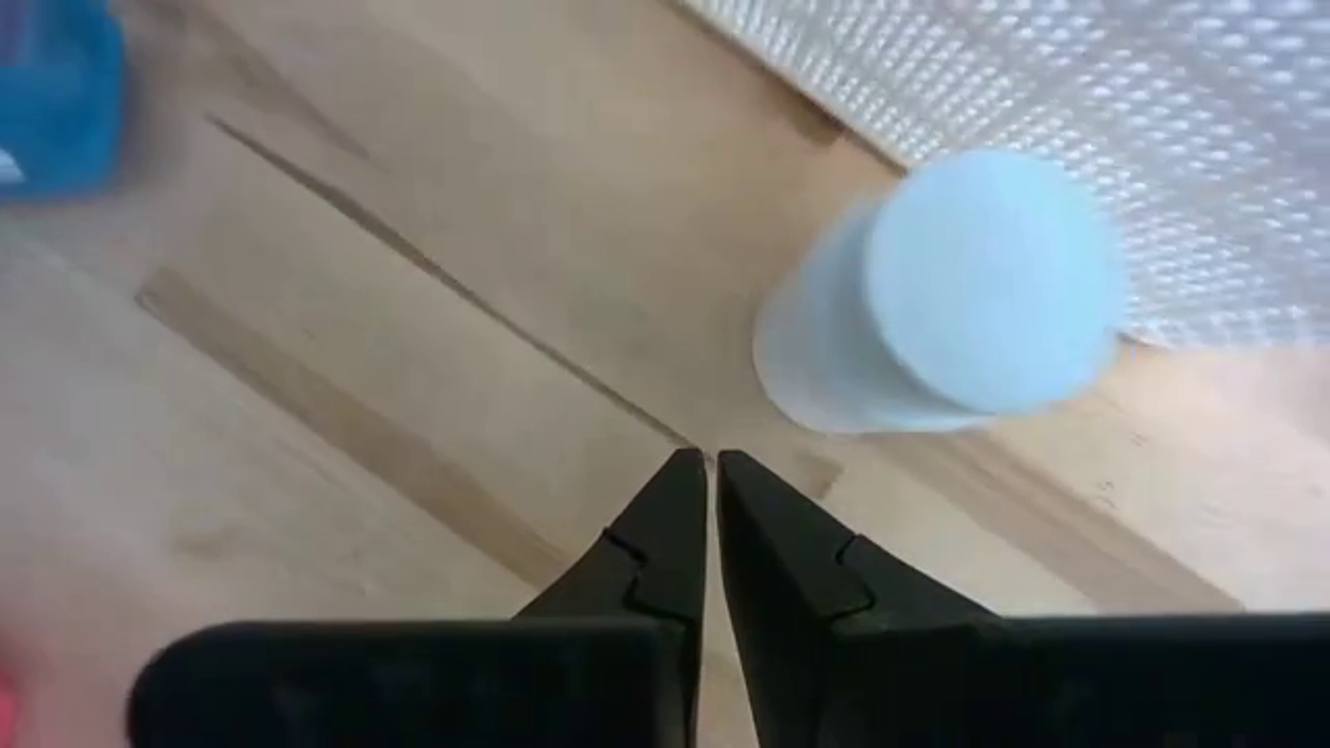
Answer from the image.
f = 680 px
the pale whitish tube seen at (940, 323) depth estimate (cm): 8.7
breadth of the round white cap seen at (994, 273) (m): 0.034
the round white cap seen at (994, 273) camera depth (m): 0.088
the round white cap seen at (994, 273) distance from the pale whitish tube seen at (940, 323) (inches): 0.4
